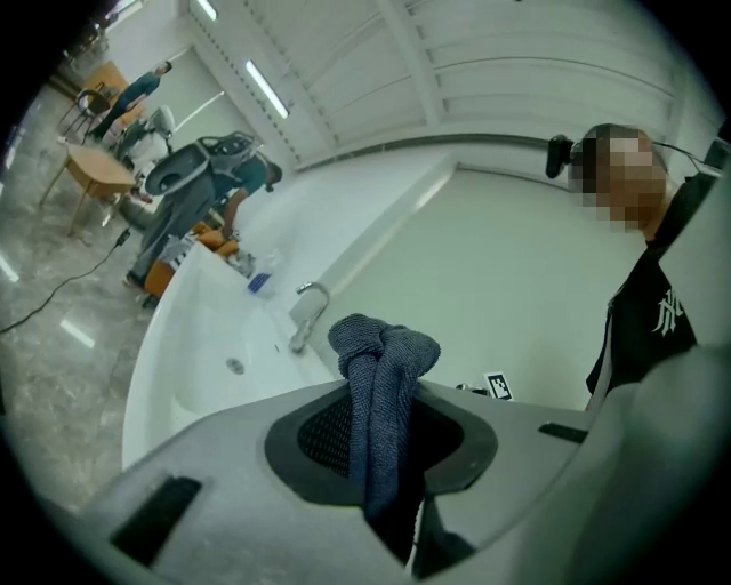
Question: Which of these two is further from the camera: the cloth at (382,387), the spot at pixel (406,238)? Answer in JSON.
Answer: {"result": "spot at pixel (406,238)"}

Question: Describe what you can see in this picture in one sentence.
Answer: A fisheye view from my gripper shows a dark blue-grey cloth in front of a white sink with a curved faucet, with a person in a black top on the right and other people, wooden furniture and a shiny grey floor in the background on the left.

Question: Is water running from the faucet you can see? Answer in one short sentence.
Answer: No, no water is visibly running from the faucet.

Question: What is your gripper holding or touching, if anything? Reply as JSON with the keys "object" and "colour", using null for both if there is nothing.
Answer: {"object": "cloth", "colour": "dark blue-grey"}

